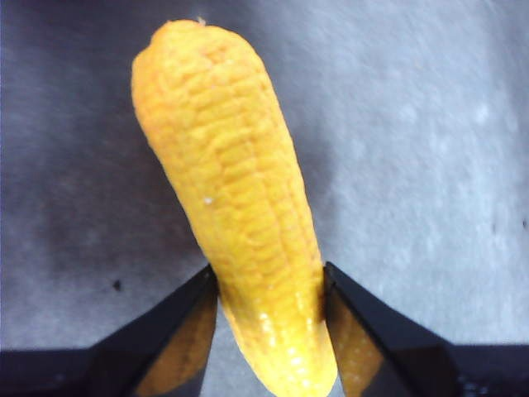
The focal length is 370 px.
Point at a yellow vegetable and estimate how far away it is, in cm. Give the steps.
Location: (232, 165)
Edge pixels: (193, 233), (304, 184)
Size in pixels = √((304 − 193)² + (233 − 184)²) = 121 px
Physical size ≈ 3.8 cm
Depth = focal length × physical size / size in pixels = 370 × 3.8 / 121 = 11.6 cm
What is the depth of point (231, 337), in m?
0.155
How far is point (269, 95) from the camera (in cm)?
11.0
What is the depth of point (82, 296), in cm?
13.5
